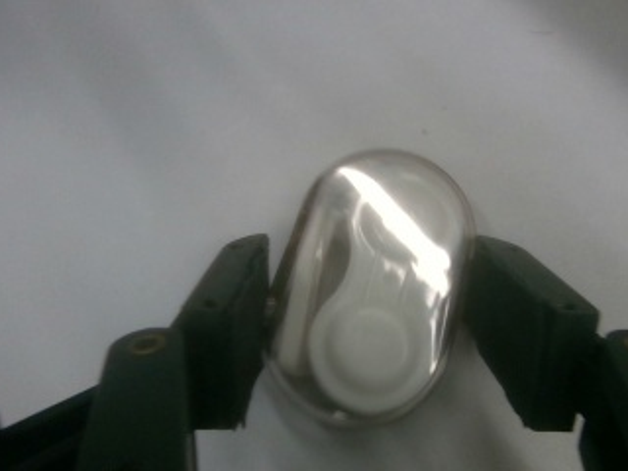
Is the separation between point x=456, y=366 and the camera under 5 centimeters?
No
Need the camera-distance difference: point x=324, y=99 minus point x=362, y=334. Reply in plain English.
Point x=324, y=99 is farther by 5.6 centimeters.
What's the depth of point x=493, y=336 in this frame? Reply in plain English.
The depth is 8.0 centimeters.
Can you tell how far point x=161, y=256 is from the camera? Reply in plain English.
Somewhere near 11.7 centimeters.
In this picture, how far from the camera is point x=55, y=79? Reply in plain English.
Close to 13.8 centimeters.
